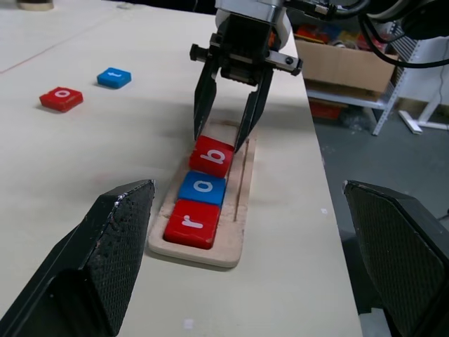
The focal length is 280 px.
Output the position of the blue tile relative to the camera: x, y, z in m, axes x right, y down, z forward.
[-0.018, 0.014, 0.208]

